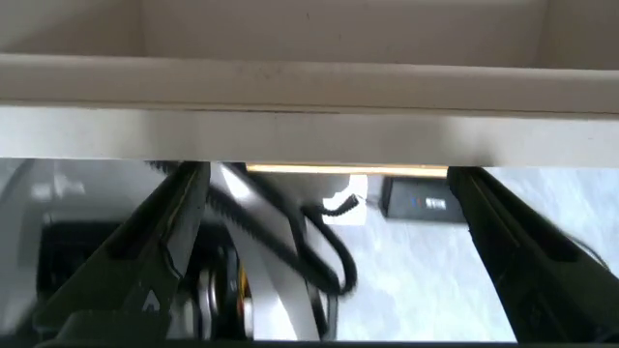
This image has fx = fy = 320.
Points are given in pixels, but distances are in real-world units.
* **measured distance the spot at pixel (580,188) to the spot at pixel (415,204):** 0.390 meters
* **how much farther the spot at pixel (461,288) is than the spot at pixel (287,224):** 0.354 meters
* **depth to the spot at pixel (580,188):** 0.719 meters
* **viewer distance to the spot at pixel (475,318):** 0.827 meters
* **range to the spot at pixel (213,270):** 0.505 meters
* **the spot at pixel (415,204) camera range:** 0.697 meters
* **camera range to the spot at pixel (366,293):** 0.789 meters
